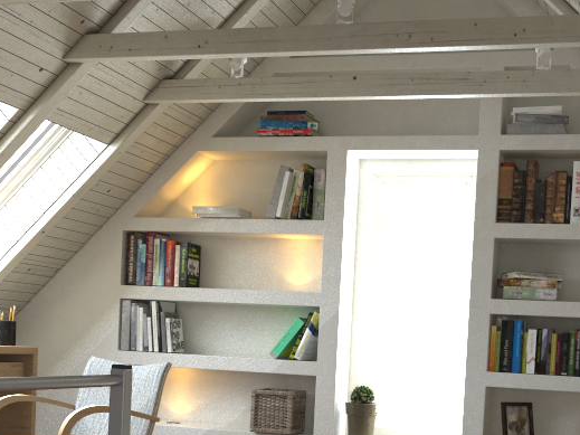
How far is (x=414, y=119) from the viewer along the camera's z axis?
473 cm

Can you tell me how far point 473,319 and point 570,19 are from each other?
152 centimetres

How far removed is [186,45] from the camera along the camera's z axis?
12.0 ft

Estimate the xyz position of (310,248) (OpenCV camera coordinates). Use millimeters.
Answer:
(98, 153, 4821)

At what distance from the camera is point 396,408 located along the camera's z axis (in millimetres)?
4726

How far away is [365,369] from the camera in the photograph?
4.72 meters

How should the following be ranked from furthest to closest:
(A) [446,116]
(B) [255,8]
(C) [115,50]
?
(A) [446,116] → (B) [255,8] → (C) [115,50]

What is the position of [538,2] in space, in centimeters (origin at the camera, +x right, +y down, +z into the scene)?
(106, -91, 436)

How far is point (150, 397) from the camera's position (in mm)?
3683

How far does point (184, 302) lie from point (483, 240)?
155 cm

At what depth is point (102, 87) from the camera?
412cm

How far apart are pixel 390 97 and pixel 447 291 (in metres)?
1.12

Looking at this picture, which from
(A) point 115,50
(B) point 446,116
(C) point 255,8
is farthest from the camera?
(B) point 446,116

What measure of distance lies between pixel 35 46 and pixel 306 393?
2.01m

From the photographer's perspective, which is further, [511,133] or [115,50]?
[511,133]

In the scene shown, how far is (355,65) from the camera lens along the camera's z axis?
4.65m

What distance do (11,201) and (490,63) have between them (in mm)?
2215

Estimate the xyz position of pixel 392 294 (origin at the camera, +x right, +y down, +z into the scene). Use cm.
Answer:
(50, 37, 481)

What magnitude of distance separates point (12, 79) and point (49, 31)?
0.74ft

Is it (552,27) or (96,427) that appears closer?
(552,27)

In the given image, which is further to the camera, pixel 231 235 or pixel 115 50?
pixel 231 235

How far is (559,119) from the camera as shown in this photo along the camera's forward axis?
170 inches

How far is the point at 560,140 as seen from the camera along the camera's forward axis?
4.28 m
